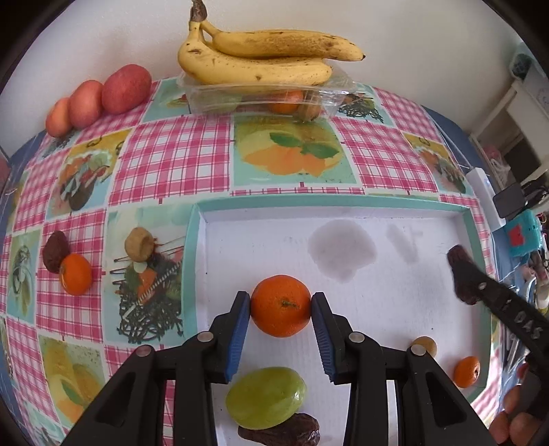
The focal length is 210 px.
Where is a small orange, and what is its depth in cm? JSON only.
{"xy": [281, 301], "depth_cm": 11.2}
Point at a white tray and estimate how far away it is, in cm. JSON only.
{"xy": [241, 240], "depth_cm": 15.5}
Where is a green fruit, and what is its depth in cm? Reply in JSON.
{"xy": [266, 397], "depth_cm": 9.3}
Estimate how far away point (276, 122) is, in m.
0.206
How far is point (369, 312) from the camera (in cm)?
14.9
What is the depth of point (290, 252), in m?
0.157
